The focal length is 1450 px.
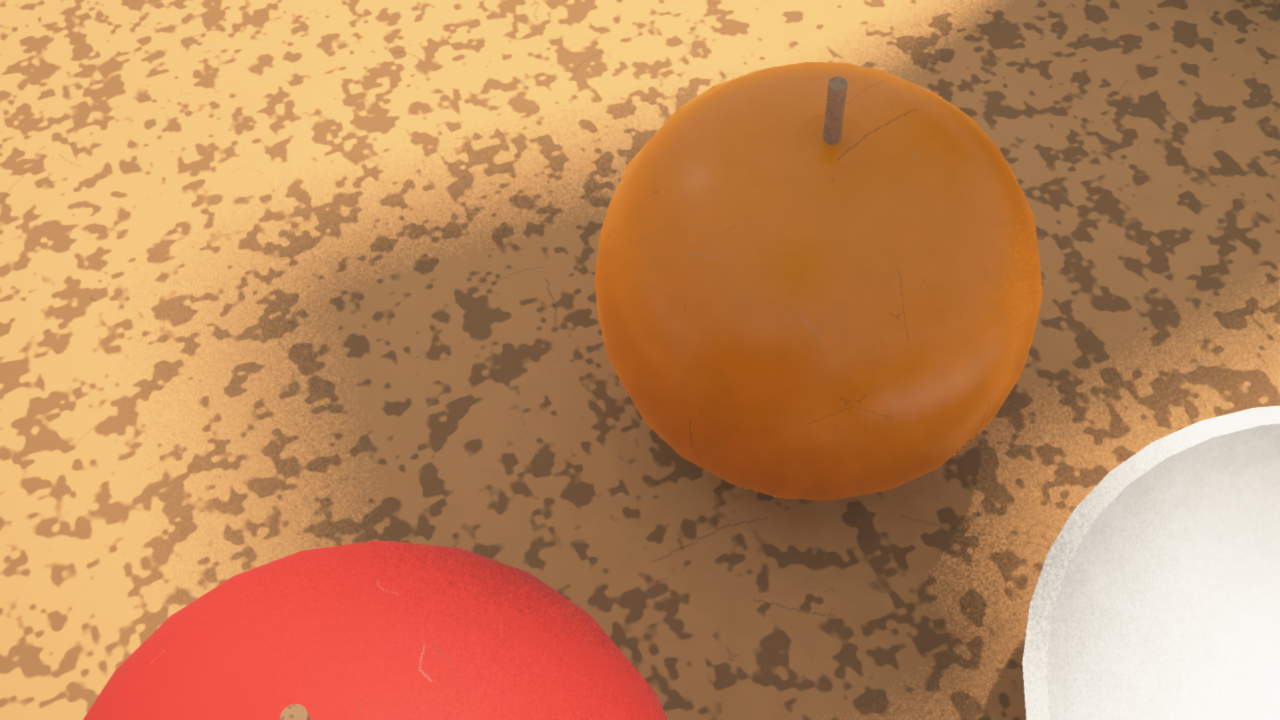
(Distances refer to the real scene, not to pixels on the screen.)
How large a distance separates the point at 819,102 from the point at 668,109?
0.090m

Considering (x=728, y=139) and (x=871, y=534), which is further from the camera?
(x=871, y=534)

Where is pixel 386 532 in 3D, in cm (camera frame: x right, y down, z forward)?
(-4.1, 2.8, 23.4)

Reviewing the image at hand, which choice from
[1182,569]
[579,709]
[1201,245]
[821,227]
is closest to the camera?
[579,709]

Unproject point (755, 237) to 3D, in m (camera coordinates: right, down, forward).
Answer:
(0.015, -0.016, 0.193)

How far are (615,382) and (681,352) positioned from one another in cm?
5.3

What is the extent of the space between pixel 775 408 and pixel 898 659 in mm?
50

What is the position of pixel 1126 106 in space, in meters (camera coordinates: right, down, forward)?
(0.096, -0.050, 0.287)

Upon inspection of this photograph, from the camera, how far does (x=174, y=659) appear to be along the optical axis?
0.153 meters

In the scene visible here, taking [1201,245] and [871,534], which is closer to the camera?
[871,534]

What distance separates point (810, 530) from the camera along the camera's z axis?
0.233 m

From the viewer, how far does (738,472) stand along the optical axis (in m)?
0.210

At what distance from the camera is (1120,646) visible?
209mm

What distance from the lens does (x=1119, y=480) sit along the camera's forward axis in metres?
0.205

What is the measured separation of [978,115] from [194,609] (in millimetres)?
187

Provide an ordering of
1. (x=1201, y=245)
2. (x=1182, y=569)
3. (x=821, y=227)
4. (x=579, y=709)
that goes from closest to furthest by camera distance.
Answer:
(x=579, y=709) → (x=821, y=227) → (x=1182, y=569) → (x=1201, y=245)

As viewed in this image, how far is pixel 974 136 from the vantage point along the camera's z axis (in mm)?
206

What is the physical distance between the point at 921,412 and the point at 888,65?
0.119m

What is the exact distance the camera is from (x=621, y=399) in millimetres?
248

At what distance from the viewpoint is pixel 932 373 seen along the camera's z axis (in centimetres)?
19.5

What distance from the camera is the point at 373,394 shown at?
25.0cm

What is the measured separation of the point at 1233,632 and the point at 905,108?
0.092 meters
